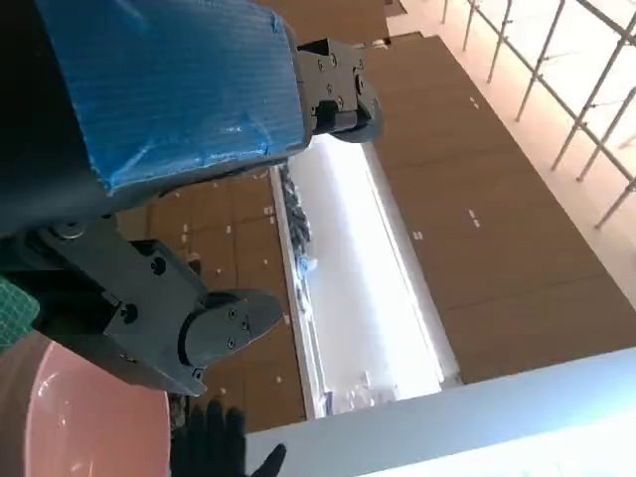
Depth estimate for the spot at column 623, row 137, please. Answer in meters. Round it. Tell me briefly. Roughly 2.7 m from the viewpoint.
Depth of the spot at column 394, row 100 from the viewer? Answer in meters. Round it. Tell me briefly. The spot at column 394, row 100 sits about 3.2 m away.
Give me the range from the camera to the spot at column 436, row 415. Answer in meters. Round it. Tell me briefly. Roughly 1.0 m from the viewpoint.
